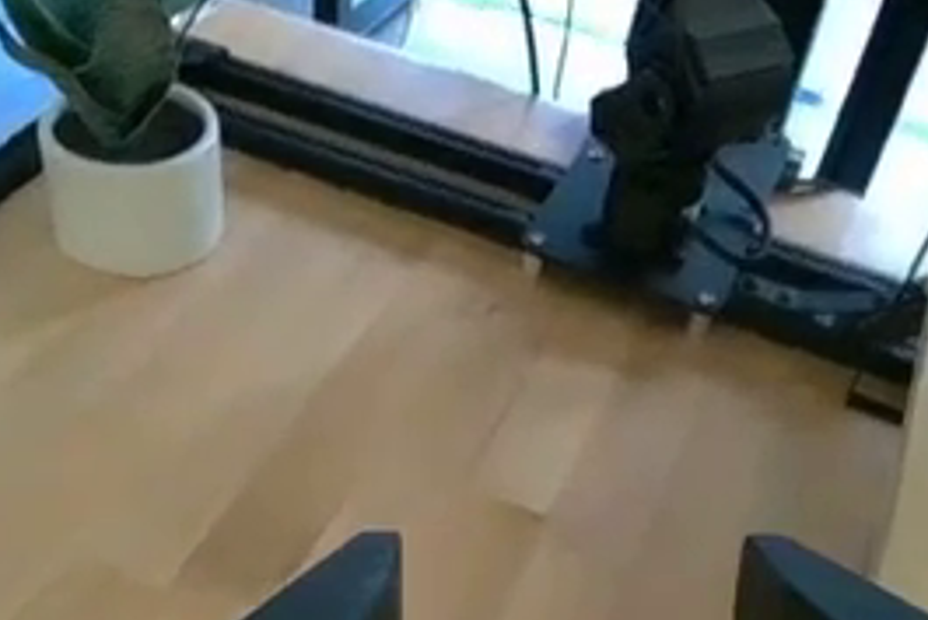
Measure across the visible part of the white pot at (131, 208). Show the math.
True size ≈ 9.7 cm
Opposite edges: (49, 199), (222, 174)
Size in pixels = √((222 - 49)² + (199 - 174)²) = 175 px
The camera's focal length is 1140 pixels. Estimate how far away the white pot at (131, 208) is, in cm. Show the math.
Depth = focal length · true size / size in pixels = 1140 · 9.7 / 175 = 63.2 cm
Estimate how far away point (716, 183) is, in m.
0.730
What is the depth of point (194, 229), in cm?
65.9
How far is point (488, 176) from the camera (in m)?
0.754
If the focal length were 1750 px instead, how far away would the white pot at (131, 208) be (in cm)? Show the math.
Depth = focal length · true size / size in pixels = 1750 · 9.7 / 175 = 97.0 cm
